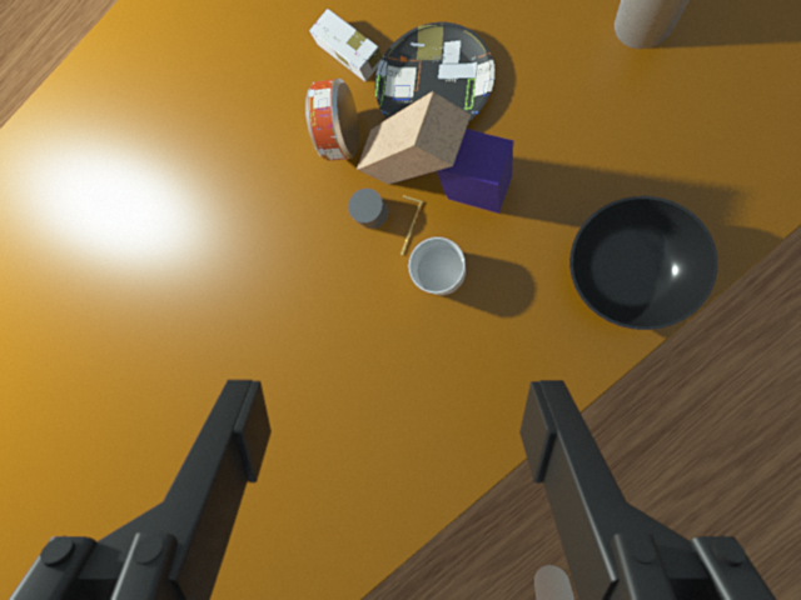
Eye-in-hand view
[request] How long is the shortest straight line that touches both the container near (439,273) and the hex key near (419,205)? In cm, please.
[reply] 2 cm
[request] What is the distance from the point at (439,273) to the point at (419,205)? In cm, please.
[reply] 8 cm
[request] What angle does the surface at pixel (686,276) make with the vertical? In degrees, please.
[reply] 36 degrees
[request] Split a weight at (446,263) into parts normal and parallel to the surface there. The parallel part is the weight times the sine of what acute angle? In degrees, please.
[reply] 0 degrees
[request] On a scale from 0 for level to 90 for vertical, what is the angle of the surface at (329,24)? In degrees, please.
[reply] 0 degrees
